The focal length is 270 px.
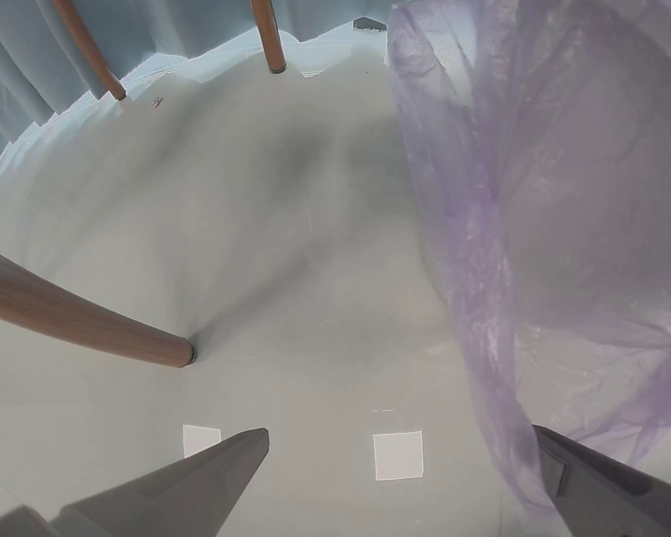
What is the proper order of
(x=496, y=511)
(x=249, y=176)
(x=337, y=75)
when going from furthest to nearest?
(x=337, y=75), (x=249, y=176), (x=496, y=511)

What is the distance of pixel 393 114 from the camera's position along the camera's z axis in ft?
1.09

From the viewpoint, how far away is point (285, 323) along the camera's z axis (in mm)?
246

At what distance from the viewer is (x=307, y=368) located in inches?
9.04

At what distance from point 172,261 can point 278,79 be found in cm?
30.9

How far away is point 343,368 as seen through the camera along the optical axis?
22.7 cm

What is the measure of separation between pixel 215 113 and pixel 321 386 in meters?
0.40

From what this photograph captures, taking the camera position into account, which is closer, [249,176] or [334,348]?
[334,348]

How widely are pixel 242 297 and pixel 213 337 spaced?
48 mm

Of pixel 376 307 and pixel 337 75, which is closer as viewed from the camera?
pixel 376 307

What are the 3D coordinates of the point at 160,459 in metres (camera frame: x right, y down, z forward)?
(-0.187, 0.182, 0.211)

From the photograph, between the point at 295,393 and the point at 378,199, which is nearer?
the point at 295,393

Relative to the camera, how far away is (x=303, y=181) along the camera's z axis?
0.985 ft

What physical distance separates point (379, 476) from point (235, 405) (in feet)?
0.47

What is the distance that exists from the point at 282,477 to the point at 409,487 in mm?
114

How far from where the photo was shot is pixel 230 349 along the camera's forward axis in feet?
0.80

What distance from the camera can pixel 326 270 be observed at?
26.0cm

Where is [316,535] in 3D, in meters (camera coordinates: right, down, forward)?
(-0.030, 0.238, 0.176)

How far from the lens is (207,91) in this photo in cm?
39.0

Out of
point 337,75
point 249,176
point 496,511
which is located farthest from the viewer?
point 337,75

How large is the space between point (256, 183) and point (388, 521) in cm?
36.9

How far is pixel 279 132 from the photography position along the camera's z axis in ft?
1.09

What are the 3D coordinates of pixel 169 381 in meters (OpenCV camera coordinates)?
(-0.169, 0.105, 0.238)
